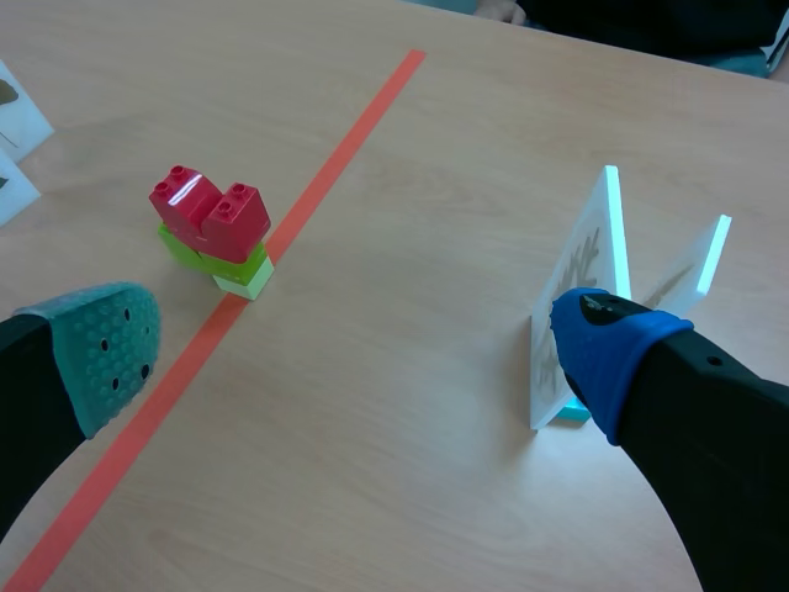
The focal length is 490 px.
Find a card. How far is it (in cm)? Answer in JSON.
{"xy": [593, 262], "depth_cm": 23.0}
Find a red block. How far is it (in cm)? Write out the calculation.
Position in the image: (223, 227)
Edge pixels: (151, 197), (265, 231)
Apparent span = √((265 - 151)² + (231 - 197)²) = 119 px
Actual span ≈ 7.5 cm
Distance from the camera = focal length × actual span / apparent span = 490 × 7.5 / 119 = 30.9 cm
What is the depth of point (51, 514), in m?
0.298
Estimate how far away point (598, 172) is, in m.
0.445
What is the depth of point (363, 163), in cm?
45.5
